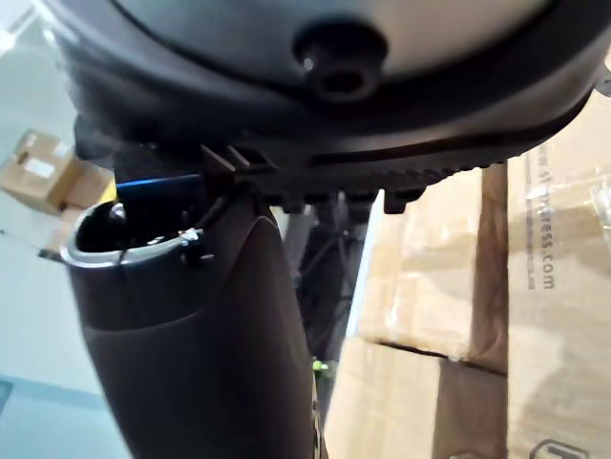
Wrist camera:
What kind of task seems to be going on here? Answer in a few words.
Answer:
Probably handling packages
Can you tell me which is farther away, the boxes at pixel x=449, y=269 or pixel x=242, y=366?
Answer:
boxes at pixel x=449, y=269
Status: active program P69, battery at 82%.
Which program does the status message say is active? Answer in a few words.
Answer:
Program P69
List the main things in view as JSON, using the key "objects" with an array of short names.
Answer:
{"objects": ["black robot or gripper parts", "cardboard boxes", "packing tape", "pale wall"]}
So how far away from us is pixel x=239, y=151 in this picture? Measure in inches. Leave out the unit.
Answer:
2.5
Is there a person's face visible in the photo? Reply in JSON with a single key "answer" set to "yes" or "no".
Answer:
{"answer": "no"}
